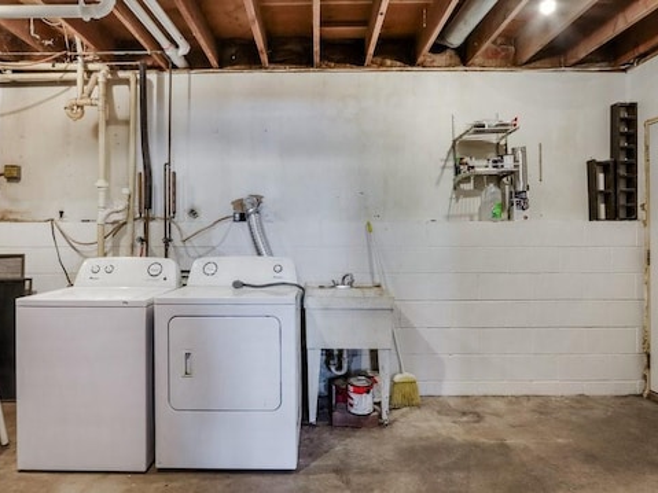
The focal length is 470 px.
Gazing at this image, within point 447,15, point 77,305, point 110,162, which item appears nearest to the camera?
point 77,305

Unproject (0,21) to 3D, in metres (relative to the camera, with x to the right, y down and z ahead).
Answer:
(-2.11, -1.44, 2.91)

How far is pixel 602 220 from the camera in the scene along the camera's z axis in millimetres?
3565

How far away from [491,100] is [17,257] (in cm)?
374

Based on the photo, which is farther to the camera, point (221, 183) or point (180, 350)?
point (221, 183)

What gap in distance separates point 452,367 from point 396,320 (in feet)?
1.78

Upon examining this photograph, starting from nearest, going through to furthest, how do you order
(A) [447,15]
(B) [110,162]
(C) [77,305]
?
1. (C) [77,305]
2. (A) [447,15]
3. (B) [110,162]

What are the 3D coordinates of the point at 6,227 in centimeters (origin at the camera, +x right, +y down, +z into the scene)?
(-242, -14, 340)

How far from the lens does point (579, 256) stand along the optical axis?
3.55 m

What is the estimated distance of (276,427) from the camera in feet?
7.81

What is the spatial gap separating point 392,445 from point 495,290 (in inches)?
56.7

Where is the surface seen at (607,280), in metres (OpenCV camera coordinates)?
(2.05, 0.25, 3.56)

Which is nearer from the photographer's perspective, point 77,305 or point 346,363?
point 77,305

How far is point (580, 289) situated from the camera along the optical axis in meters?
3.55

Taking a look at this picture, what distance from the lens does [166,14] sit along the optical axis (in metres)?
2.94

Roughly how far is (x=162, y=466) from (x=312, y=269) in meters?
1.64

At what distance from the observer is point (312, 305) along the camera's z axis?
2.94 metres

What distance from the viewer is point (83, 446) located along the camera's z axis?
2324 millimetres

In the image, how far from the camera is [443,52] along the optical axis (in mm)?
3621

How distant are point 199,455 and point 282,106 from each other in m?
2.44

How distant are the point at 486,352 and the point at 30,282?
11.1 feet

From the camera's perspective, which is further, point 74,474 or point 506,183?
point 506,183

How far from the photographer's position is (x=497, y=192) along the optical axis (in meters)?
3.60
